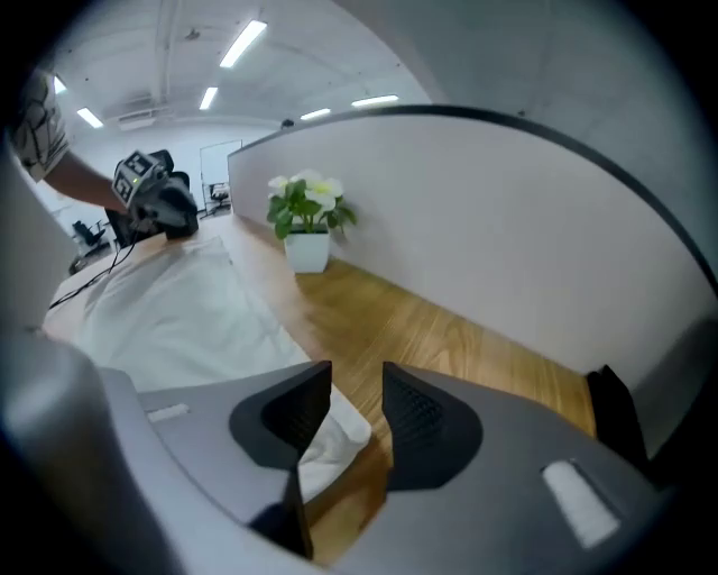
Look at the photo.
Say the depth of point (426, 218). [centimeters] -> The distance between the lens and point (426, 218) is 20.0 centimeters.
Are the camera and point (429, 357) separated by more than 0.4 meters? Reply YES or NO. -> NO.
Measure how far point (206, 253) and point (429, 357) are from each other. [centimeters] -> As the crow flies, point (206, 253) to point (429, 357) is 42.5 centimeters.
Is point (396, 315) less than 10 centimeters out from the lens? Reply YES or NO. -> NO.
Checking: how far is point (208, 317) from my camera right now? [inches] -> Point (208, 317) appears at a camera distance of 6.2 inches.
